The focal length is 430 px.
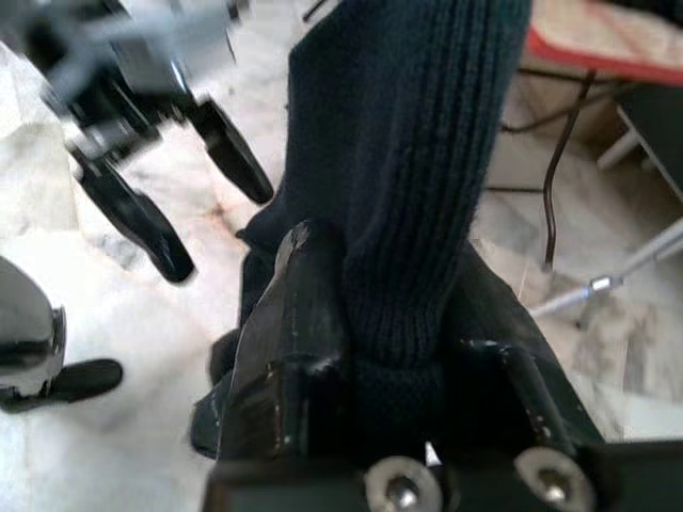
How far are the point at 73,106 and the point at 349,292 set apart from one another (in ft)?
0.620

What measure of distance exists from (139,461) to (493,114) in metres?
0.818

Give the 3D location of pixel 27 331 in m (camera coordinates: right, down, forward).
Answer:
(-0.290, 0.073, 0.393)

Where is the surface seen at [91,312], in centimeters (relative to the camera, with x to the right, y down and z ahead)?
(-47.8, 11.6, 81.6)

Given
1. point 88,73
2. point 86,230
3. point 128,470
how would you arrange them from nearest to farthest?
1. point 88,73
2. point 128,470
3. point 86,230

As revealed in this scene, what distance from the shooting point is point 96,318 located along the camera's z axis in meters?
0.812

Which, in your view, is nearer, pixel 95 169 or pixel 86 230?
pixel 95 169

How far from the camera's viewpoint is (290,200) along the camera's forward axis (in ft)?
0.389

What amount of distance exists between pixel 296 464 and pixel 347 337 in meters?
0.020

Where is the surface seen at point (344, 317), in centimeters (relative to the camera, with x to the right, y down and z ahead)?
(0.0, 0.9, 6.2)

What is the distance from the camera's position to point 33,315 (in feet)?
1.313

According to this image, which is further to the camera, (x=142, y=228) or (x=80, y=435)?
(x=80, y=435)

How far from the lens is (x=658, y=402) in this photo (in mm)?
965

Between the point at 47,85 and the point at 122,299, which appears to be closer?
the point at 47,85

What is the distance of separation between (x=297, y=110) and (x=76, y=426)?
0.815 m

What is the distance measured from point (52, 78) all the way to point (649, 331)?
130.7 cm

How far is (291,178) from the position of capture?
0.380 feet

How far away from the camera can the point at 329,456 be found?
63 millimetres

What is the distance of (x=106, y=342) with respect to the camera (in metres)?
0.791

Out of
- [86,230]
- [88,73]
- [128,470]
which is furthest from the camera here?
[86,230]

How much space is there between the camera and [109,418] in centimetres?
72.7

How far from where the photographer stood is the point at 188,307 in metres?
0.864

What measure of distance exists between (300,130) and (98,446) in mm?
794
